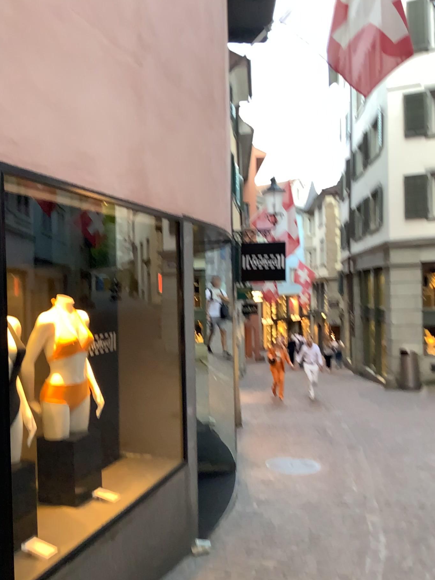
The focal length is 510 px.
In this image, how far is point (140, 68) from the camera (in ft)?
10.7

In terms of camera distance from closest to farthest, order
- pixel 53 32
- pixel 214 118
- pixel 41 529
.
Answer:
pixel 53 32
pixel 41 529
pixel 214 118

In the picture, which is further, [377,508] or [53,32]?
[377,508]

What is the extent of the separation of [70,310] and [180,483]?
1539 millimetres

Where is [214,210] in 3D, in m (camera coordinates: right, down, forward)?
(-0.03, -0.68, 4.34)

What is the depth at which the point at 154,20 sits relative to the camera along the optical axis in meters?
3.47

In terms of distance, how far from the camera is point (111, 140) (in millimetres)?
2889

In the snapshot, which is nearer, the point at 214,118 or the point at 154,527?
the point at 154,527

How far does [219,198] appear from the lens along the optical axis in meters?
4.46

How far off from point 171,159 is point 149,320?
1.19 m

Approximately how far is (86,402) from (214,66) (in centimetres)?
311

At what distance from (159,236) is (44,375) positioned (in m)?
1.28

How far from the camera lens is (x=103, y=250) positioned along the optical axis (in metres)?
3.86

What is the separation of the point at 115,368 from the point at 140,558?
136 cm

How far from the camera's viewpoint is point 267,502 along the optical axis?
4.69 m

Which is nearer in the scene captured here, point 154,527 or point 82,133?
point 82,133

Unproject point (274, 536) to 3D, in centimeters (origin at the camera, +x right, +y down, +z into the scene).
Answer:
(44, 190, 395)

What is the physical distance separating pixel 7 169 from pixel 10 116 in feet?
0.74

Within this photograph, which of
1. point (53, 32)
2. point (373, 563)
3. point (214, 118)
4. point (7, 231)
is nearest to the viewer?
point (7, 231)

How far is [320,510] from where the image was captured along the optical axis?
4537 mm

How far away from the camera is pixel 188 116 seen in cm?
398

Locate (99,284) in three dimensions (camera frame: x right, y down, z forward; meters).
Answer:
(-0.89, -0.04, 3.83)

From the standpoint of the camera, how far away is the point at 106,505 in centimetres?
288
